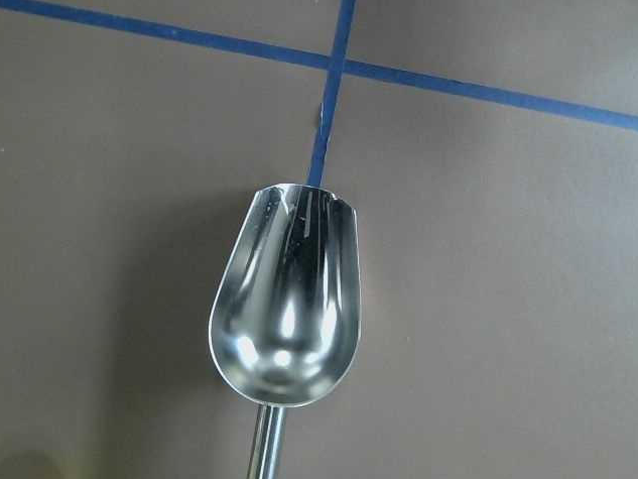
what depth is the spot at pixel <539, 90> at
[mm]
I'd say 342 mm.
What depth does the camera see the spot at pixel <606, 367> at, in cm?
Its depth is about 35.2 cm.
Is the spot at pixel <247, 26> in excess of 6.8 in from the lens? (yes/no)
yes
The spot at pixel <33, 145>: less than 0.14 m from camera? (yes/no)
no
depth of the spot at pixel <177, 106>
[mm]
Depth: 337 mm.
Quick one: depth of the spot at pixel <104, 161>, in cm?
It's roughly 33.8 cm from the lens.
